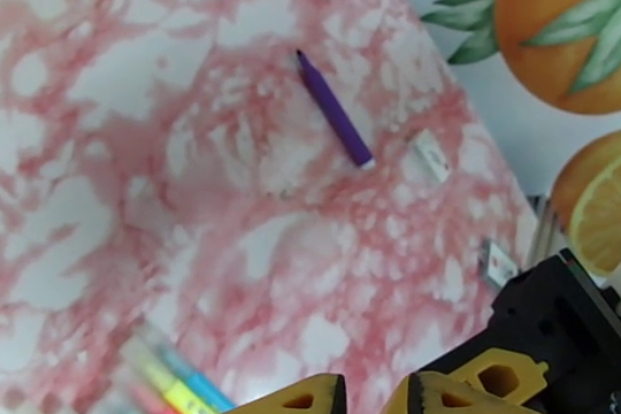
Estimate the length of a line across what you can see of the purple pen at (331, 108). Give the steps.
Real size: about 11.6 cm
Edge pixels: (296, 53), (366, 164)
Size in the image = sqrt((366 - 296)^2 + (164 - 53)^2) = 131 px
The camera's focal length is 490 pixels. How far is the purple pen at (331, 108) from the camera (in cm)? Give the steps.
Depth = focal length * real size / size in the image = 490 * 11.6 / 131 = 43.4 cm
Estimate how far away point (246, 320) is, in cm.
30.3
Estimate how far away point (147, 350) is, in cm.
24.4
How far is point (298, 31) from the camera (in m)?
0.443
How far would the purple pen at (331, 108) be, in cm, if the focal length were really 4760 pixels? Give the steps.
Depth = focal length * real size / size in the image = 4760 * 11.6 / 131 = 421.5 cm
